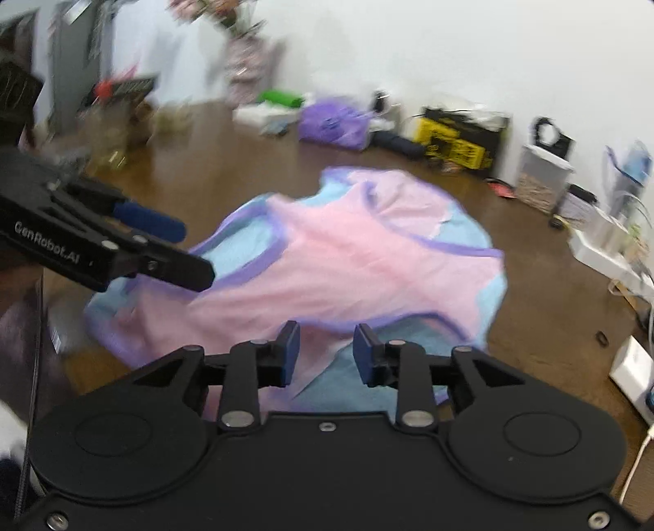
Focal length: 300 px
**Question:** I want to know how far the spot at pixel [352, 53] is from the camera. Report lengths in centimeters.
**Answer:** The spot at pixel [352, 53] sits about 65.6 cm away.

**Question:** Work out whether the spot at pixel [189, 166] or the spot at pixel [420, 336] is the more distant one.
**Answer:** The spot at pixel [189, 166] is the farther one.

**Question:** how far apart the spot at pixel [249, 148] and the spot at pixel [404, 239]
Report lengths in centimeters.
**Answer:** About 40.0 cm, straight-line.

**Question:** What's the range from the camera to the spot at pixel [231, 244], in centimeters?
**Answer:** Maybe 28.0 cm.

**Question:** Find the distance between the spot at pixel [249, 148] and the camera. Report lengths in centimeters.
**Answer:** Close to 55.6 cm.

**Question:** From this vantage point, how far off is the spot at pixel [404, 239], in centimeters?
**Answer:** I'd estimate 29.1 cm.

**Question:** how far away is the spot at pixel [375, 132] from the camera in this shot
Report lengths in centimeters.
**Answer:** Roughly 59.7 cm.

